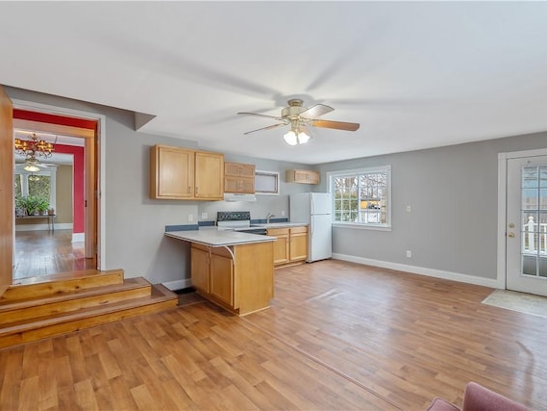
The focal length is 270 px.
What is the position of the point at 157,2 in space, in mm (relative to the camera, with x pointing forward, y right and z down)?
(1435, -601, -1050)

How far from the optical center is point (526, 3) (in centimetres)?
139

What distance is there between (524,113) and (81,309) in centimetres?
546

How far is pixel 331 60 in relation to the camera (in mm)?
1952

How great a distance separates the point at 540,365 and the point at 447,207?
293 cm

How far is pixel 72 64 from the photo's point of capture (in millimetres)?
2111

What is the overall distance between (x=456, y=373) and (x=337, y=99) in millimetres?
2547

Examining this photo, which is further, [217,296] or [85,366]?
[217,296]

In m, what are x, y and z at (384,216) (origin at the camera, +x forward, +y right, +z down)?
(5.79, 2.35, 0.22)

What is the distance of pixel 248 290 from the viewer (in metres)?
3.40

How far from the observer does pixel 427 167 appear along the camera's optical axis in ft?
16.4

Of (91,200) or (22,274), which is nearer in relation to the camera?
(22,274)

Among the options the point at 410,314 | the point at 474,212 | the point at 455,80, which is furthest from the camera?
the point at 474,212

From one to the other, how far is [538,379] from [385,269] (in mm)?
3487

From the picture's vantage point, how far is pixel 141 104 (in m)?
2.92

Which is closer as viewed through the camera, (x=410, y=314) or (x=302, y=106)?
(x=302, y=106)

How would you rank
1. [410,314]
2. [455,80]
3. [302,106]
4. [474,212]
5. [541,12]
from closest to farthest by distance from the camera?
1. [541,12]
2. [455,80]
3. [302,106]
4. [410,314]
5. [474,212]

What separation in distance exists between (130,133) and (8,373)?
9.66ft

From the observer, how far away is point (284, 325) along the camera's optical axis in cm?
304

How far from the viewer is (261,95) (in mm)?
2604

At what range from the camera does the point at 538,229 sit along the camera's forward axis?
3848 millimetres

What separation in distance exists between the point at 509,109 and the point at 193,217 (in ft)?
14.4

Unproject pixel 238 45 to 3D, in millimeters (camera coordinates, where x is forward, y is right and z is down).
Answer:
(1810, -225, -1048)
